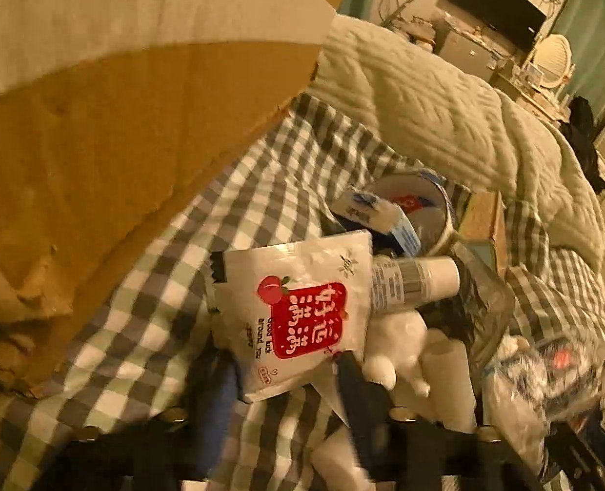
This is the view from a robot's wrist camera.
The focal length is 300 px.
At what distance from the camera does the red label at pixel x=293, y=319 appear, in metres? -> ~0.103 m
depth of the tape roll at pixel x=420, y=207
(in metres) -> ~0.229 m
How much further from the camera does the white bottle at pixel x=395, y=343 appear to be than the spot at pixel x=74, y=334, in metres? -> ~0.046 m
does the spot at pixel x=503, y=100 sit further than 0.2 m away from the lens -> yep
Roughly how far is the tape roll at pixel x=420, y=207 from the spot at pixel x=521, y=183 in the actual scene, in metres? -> ~0.178 m
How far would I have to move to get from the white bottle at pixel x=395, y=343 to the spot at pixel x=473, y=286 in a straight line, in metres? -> ~0.064 m
